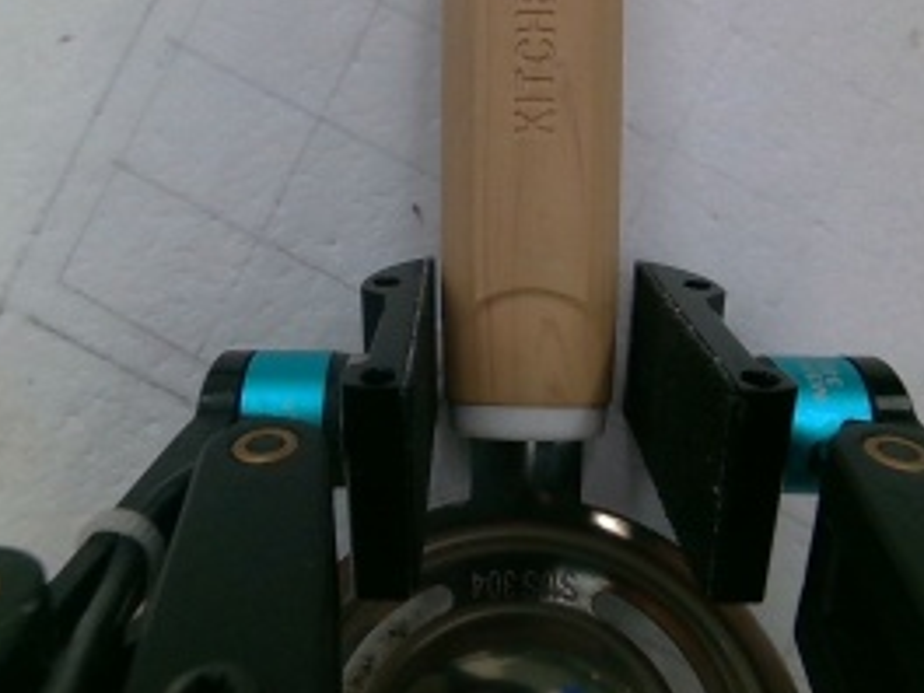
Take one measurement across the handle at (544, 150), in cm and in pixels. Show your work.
Physical span ≈ 2.0 cm
Opposite edges: (442, 150), (621, 150)
Span in pixels = 621 - 442 = 179 px
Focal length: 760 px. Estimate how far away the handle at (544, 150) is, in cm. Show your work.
Depth = focal length × physical span / span in pixels = 760 × 2.0 / 179 = 8.5 cm
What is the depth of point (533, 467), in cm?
8.6
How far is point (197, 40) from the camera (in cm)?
11.3
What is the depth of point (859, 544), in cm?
6.1
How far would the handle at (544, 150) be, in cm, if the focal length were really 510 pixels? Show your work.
Depth = focal length × physical span / span in pixels = 510 × 2.0 / 179 = 5.7 cm
